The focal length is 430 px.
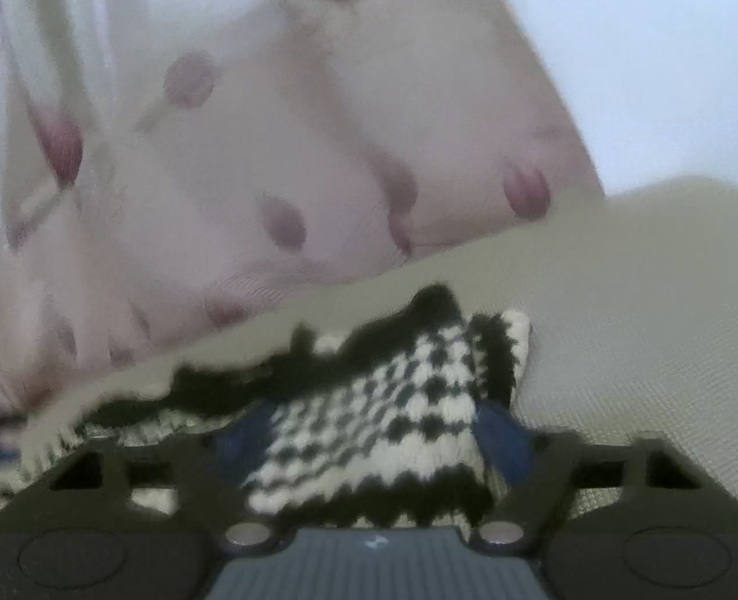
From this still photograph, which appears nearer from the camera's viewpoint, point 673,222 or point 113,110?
point 673,222

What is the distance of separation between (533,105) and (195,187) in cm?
43.3

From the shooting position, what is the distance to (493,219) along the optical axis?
0.491 m

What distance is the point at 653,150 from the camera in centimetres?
43.3

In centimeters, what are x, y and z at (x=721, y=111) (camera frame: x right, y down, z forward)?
(46.7, -25.7, 38.8)

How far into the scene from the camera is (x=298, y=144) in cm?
49.1

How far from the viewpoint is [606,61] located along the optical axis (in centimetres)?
40.1

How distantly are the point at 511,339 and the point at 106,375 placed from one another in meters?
0.678

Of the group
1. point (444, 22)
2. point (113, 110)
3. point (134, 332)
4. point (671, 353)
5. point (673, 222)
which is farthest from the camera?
point (134, 332)

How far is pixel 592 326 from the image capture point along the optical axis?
25.8 cm

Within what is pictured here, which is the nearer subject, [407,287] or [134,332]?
[407,287]

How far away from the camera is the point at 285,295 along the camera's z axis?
1.895 feet

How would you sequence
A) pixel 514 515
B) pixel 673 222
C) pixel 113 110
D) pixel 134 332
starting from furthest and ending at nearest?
pixel 134 332 > pixel 113 110 > pixel 673 222 > pixel 514 515

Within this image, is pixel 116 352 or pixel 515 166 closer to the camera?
pixel 515 166

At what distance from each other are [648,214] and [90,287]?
78.7 cm

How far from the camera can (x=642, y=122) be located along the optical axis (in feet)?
1.386

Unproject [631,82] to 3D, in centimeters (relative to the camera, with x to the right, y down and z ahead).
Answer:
(31.8, -26.9, 40.5)

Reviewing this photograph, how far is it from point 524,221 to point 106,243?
1.854 feet

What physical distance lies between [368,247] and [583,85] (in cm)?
33.7

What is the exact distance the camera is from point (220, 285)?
57.6 cm

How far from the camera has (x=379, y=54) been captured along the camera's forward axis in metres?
0.403

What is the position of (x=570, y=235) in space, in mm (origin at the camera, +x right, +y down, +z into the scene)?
(206, -67, 405)

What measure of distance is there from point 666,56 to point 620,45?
2.69 inches
